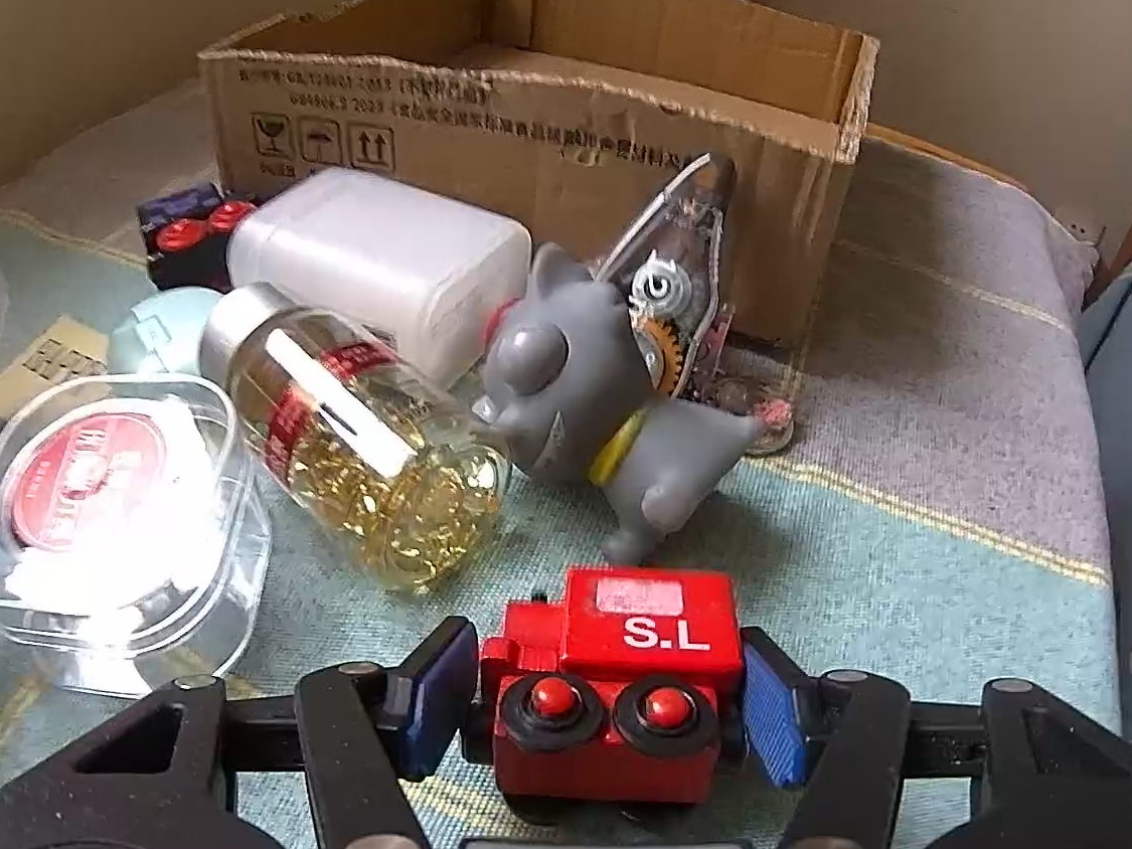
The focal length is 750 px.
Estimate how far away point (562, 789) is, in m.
0.121
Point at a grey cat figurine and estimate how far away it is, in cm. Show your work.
Pixel: (572, 403)
Endpoints: (528, 475), (641, 354)
Span in the image = √((641 − 528)² + (475 − 354)²) = 166 px
True span ≈ 4.0 cm
Distance = focal length × true span ÷ span in the image = 750 × 4.0 ÷ 166 = 18.1 cm
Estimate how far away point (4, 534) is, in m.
0.130
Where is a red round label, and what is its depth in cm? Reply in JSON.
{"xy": [79, 489], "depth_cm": 14.1}
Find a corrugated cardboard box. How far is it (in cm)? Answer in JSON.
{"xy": [543, 99], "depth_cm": 21.3}
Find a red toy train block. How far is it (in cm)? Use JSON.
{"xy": [611, 694], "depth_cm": 12.3}
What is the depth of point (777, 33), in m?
0.381
